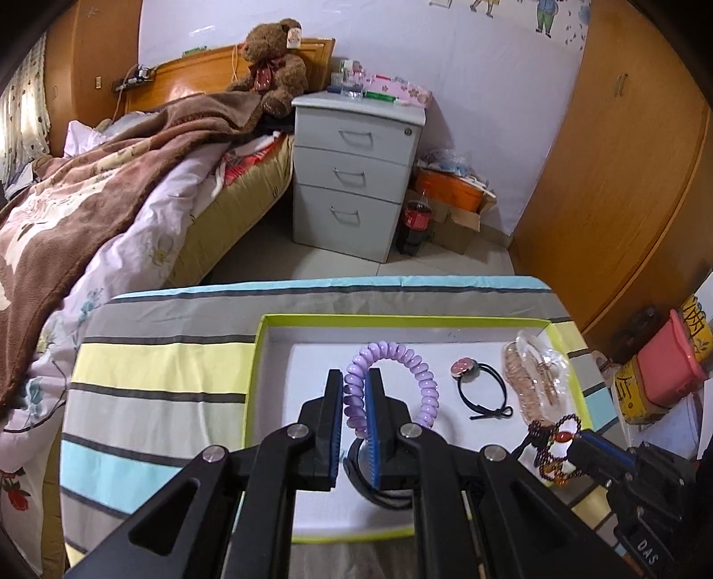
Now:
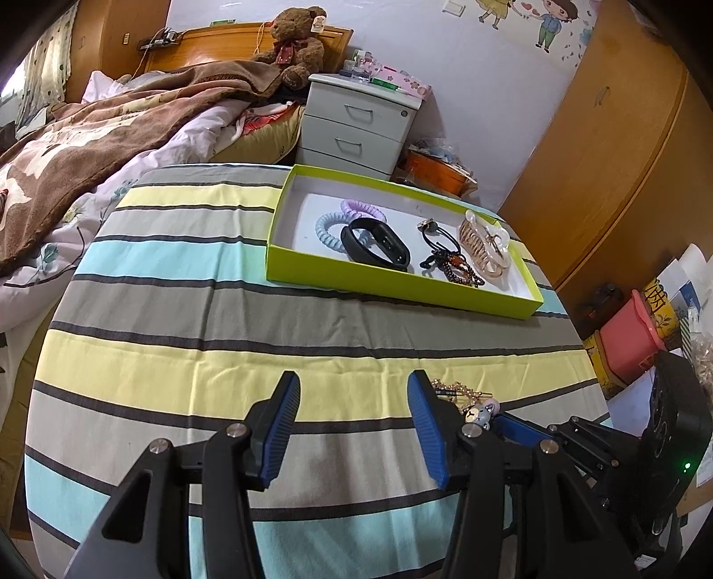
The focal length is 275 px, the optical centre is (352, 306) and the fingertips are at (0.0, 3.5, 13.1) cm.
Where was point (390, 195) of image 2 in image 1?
[412, 330]
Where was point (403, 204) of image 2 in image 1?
[431, 335]
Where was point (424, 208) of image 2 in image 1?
[458, 333]
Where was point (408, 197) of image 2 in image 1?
[437, 327]
